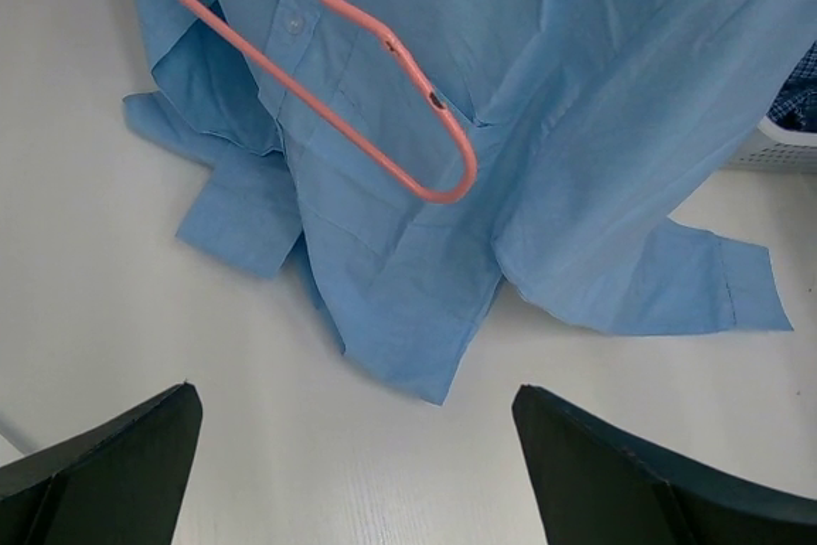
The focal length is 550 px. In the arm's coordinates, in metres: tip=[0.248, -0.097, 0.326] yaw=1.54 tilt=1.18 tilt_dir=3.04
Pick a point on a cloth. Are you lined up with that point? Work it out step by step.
Cloth: pixel (601, 96)
Going straight down, the gripper lands at: (295, 468)
Gap right in the image ≈ 0.129 m
Gap up in the image ≈ 0.167 m
Image right, in the arm's axes = (cos(yaw), sin(yaw)) = (cos(1.54), sin(1.54)) = (0.031, 1.000)
Image up, in the arm's axes = (-sin(yaw), cos(yaw)) = (-1.000, 0.031)
Move = gap right × image right + gap up × image up = 0.129 × (0.031, 1.000) + 0.167 × (-1.000, 0.031) = (-0.163, 0.134) m
New position = tip + move = (0.248, -0.097) + (-0.163, 0.134) = (0.085, 0.037) m
Distance to move = √((-0.163)² + 0.134²) = 0.211 m
Lined up (within 0.02 m)? 0.211 ≥ 0.02, so no
